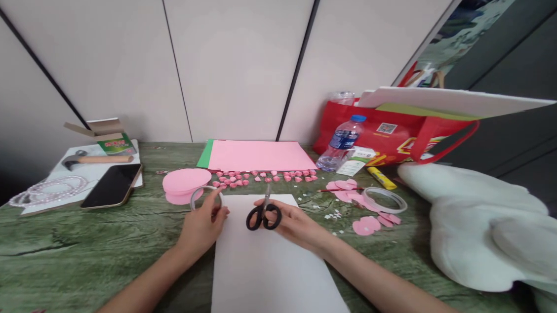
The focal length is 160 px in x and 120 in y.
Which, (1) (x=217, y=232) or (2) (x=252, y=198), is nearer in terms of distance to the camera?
(1) (x=217, y=232)

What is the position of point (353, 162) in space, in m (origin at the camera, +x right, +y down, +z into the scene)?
(0.207, 0.024, 0.517)

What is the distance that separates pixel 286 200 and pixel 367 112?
0.389m

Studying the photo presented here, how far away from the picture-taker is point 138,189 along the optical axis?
32.4 centimetres

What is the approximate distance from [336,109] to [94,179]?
28.56 inches

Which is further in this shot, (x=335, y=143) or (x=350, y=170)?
(x=350, y=170)

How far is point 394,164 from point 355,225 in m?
0.323

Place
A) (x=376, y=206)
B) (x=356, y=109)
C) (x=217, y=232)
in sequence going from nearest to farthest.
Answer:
(x=217, y=232), (x=376, y=206), (x=356, y=109)

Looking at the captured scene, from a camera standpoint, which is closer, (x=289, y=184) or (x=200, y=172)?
(x=200, y=172)

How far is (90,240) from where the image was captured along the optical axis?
216mm

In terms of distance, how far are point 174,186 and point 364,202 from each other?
47.3 cm

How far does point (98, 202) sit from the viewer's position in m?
0.262

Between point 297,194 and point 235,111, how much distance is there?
39.7 centimetres

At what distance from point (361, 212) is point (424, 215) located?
162 millimetres

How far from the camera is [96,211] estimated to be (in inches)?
10.03

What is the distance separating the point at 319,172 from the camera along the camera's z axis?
0.547 metres

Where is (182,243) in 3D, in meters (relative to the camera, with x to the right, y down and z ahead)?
(-0.142, 0.173, 0.212)

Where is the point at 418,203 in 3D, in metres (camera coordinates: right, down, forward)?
(0.351, 0.162, 0.505)

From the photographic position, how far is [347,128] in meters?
0.454

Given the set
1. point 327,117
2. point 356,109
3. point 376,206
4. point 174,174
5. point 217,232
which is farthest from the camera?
point 327,117

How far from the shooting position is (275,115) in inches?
22.65

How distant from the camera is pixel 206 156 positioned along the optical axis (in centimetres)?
47.8

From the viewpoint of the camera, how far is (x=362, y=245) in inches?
13.71
